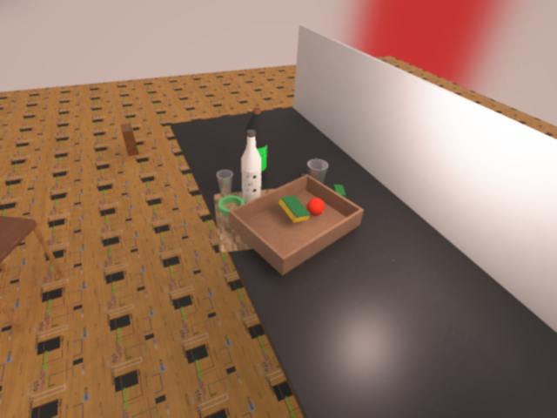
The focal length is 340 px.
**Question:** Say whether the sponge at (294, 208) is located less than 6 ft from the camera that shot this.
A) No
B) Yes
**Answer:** B

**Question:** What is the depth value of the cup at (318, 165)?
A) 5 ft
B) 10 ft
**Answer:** A

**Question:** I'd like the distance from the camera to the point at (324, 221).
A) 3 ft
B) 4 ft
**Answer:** B

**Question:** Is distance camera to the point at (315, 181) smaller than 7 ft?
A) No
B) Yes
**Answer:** B

